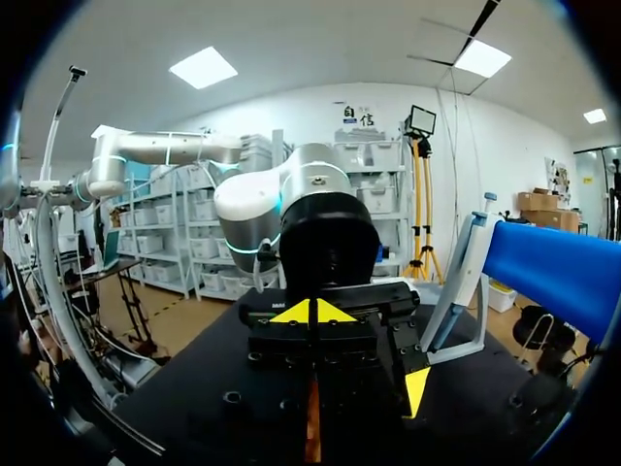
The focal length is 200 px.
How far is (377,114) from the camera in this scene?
6.958 feet

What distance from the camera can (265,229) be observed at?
0.965 ft

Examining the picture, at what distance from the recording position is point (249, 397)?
0.762 feet

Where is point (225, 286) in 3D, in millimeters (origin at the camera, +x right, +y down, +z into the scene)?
(-989, 664, 2051)

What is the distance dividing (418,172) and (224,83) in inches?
93.52

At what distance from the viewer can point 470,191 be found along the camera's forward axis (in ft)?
6.696

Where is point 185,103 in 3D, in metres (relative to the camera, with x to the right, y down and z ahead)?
(-1.819, -1.741, 2.068)

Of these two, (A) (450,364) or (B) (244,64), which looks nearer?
(A) (450,364)

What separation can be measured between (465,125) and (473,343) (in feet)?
9.445

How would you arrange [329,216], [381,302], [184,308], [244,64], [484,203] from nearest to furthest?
[329,216], [381,302], [244,64], [184,308], [484,203]

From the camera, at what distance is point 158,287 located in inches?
93.31

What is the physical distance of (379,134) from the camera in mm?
2132

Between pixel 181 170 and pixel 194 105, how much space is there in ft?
3.529

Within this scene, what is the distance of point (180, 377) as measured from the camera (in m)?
0.242

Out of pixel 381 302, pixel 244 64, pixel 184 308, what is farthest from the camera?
pixel 184 308

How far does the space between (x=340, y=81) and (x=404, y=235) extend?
6.653ft

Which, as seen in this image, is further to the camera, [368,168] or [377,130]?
[377,130]

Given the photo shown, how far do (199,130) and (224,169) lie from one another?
2.739 meters

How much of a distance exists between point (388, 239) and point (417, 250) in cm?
64.3

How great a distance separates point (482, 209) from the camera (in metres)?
2.029

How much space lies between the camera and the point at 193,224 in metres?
2.018

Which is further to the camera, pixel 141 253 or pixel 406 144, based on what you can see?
pixel 141 253

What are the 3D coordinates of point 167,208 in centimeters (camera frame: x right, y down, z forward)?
(-185.7, -23.5, 208.7)
